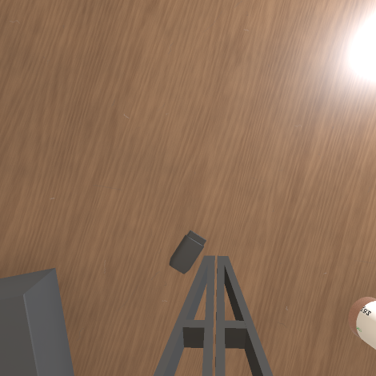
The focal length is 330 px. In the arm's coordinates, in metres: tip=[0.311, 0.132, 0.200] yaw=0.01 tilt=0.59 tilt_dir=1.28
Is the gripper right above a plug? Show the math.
Plug: pixel (187, 252)
Going straight down, the gripper lands at: (175, 215)
Error right in the picture ≈ 0.012 m
Error up in the picture ≈ -0.035 m
Picture right, in the arm's axes = (cos(yaw), sin(yaw)) = (cos(0.01), sin(0.01)) = (1.000, 0.010)
Picture up, in the arm's axes = (-sin(yaw), cos(yaw)) = (-0.010, 1.000)
Move = error right × picture right + error up × picture up = 0.012 × (1.000, 0.010) + (-0.035) × (-0.010, 1.000) = (0.012, -0.035) m
New position = tip + move = (0.311, 0.132) + (0.012, -0.035) = (0.323, 0.097) m
Distance to move = √(0.012² + (-0.035)²) = 0.037 m
Lined up (within 0.02 m)? 0.037 ≥ 0.02, so no
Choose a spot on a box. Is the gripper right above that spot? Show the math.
Box: pixel (2, 342)
Going straight down, the gripper lands at: (175, 215)
Error right in the picture ≈ -0.123 m
Error up in the picture ≈ -0.083 m
Picture right, in the arm's axes = (cos(yaw), sin(yaw)) = (cos(0.01), sin(0.01)) = (1.000, 0.010)
Picture up, in the arm's axes = (-sin(yaw), cos(yaw)) = (-0.010, 1.000)
Move = error right × picture right + error up × picture up = -0.123 × (1.000, 0.010) + (-0.083) × (-0.010, 1.000) = (-0.122, -0.084) m
New position = tip + move = (0.311, 0.132) + (-0.122, -0.084) = (0.189, 0.048) m
Distance to move = √((-0.122)² + (-0.084)²) = 0.148 m
Lined up (within 0.02 m)? 0.148 ≥ 0.02, so no
